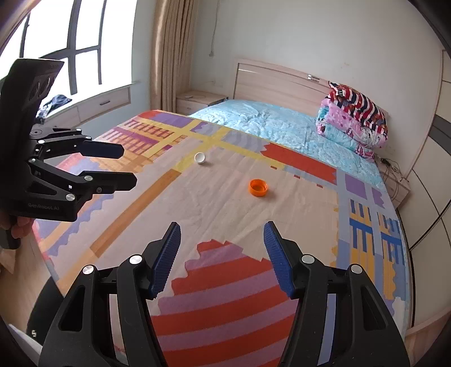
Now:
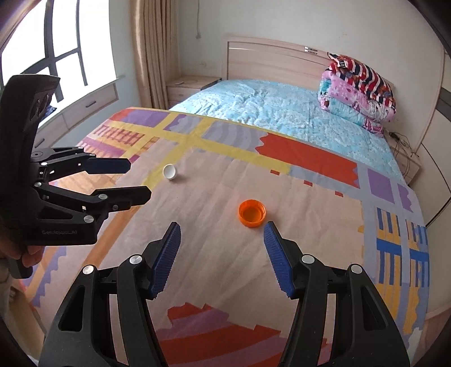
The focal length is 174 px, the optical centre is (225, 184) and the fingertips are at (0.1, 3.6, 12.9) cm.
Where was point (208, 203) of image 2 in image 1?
[228, 180]
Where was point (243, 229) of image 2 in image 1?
[252, 196]
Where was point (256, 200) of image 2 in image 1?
[261, 180]
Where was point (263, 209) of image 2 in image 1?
[266, 186]
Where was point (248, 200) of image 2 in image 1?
[255, 179]
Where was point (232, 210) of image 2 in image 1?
[244, 185]
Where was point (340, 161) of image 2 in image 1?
[323, 166]
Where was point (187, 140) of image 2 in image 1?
[210, 140]
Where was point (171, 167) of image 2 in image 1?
[201, 154]
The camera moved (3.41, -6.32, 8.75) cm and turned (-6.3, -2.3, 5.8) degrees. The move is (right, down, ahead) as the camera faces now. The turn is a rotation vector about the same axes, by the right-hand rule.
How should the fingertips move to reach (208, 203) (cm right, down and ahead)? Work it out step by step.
Same point in image 1: (228, 180)
Lens distortion: small
Without the rotation = (228, 180) rotated by (6.3, 2.3, -5.8) degrees = (234, 160)
Parallax in y = 160 - 203 = -43 px
Pixels from centre = 160 - 184 = -24 px
Depth = (focal length * move down - pixels from centre * move ahead) / parallax = (174 * (-6.32) - (-24) * 8.75) / (-43) = (-1099.68 - (-210)) / (-43) = -889.68 / (-43) = 20.7 cm
Right of the camera = (x - centre x) * depth / focal length = (208 - 225) * 20.7 / 174 = -2.0 cm
Down from the camera = (y - centre y) * depth / focal length = (203 - 184) * 20.7 / 174 = 2.3 cm
Offset = (right, down, depth) - fingertips = (-2.0, 2.3, 20.7) - (0.1, 3.6, 12.9) = (-2.1, -1.3, 7.8) cm
Is that point where the fingertips would close? no
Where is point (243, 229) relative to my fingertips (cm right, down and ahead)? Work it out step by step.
Same point in image 1: (252, 196)
Lens distortion: small
Without the rotation = (252, 196) rotated by (6.3, 2.3, -5.8) degrees = (259, 174)
Parallax in y = 174 - 229 = -55 px
Pixels from centre = 174 - 184 = -10 px
Depth = (focal length * move down - pixels from centre * move ahead) / parallax = (174 * (-6.32) - (-10) * 8.75) / (-55) = (-1099.68 - (-87.5)) / (-55) = -1012.18 / (-55) = 18.4 cm
Right of the camera ~ 2.0 cm
Down from the camera ~ 4.9 cm
Offset = (right, down, depth) - fingertips = (2.0, 4.9, 18.4) - (0.1, 3.6, 12.9) = (1.9, 1.3, 5.5) cm
Is that point where the fingertips would close? no
